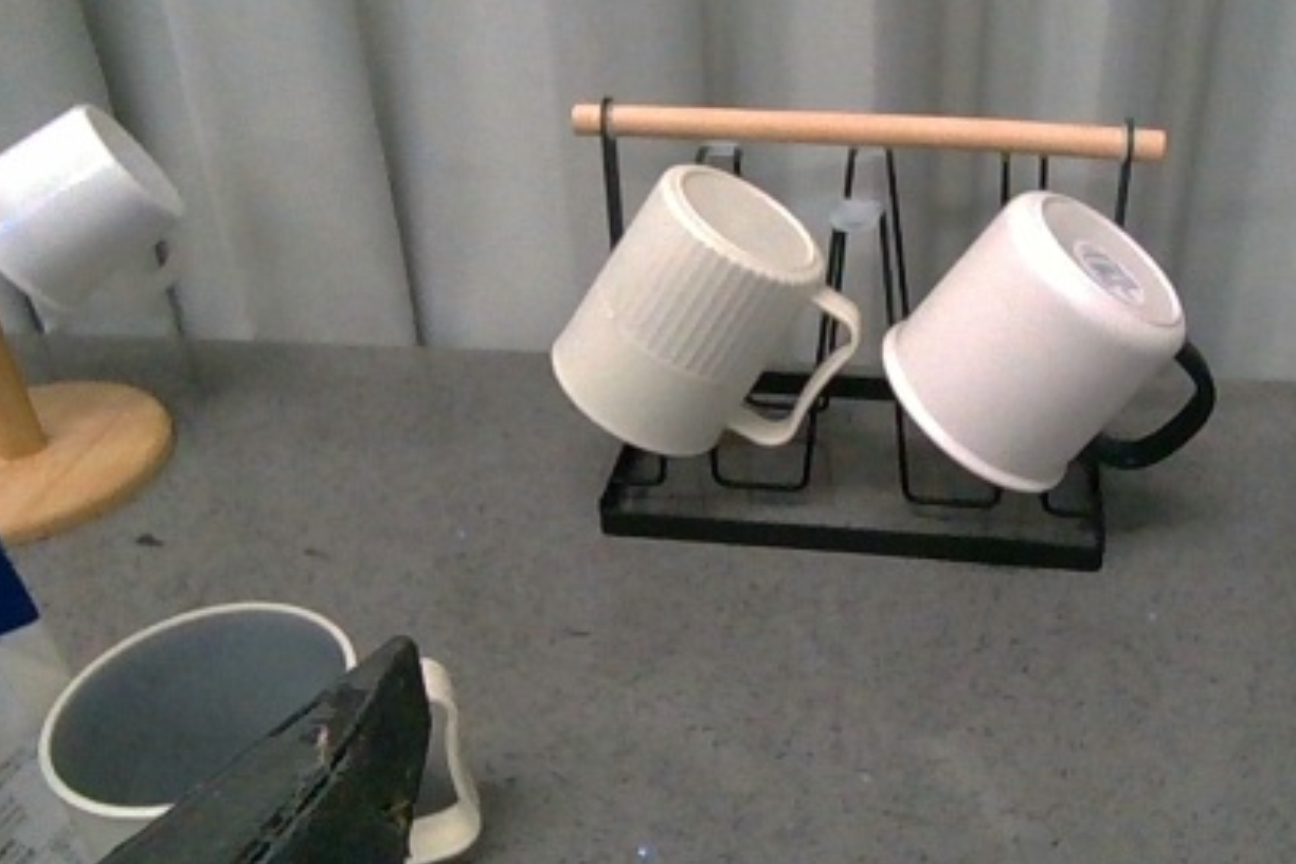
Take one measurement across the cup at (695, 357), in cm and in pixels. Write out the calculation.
True span ≈ 11.6 cm
Edge pixels: (638, 447), (790, 213)
Span in pixels = sqrt((790 - 638)^2 + (447 - 213)^2) = 279 px
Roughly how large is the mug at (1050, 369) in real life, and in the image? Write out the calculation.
True span ≈ 10.9 cm
Edge pixels: (959, 462), (1154, 266)
Span in pixels = sqrt((1154 - 959)^2 + (462 - 266)^2) = 276 px
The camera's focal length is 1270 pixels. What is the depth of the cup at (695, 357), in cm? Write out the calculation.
Depth = focal length * true span / span in pixels = 1270 * 11.6 / 279 = 52.8 cm
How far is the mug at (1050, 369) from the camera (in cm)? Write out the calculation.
Depth = focal length * true span / span in pixels = 1270 * 10.9 / 276 = 50.2 cm
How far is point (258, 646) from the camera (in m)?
0.384
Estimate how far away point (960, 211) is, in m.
0.598
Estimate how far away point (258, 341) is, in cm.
72.7
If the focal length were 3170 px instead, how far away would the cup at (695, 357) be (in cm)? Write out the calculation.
Depth = focal length * true span / span in pixels = 3170 * 11.6 / 279 = 131.8 cm
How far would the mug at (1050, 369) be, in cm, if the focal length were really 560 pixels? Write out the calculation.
Depth = focal length * true span / span in pixels = 560 * 10.9 / 276 = 22.1 cm
